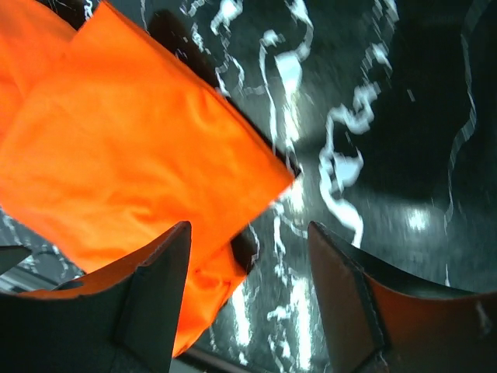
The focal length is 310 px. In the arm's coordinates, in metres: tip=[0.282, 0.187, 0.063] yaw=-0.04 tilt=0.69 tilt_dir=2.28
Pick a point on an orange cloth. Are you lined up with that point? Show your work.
Orange cloth: at (121, 147)
Going straight down, the gripper lands at: (289, 193)
Error right in the picture: about -0.106 m
Error up in the picture: about 0.026 m
Picture right, in the arm's axes = (cos(yaw), sin(yaw)) = (cos(-0.04), sin(-0.04)) = (0.999, -0.040)
Picture up, in the arm's axes = (-sin(yaw), cos(yaw)) = (0.040, 0.999)
Move = error right * picture right + error up * picture up = -0.106 * (0.999, -0.040) + 0.026 * (0.040, 0.999) = (-0.105, 0.030) m
Target = tip + move = (0.282, 0.187) + (-0.105, 0.030) = (0.177, 0.217) m
Length of the move = sqrt((-0.105)^2 + 0.030^2) = 0.109 m
Lined up (within 0.02 m)? 0.109 >= 0.02, so no
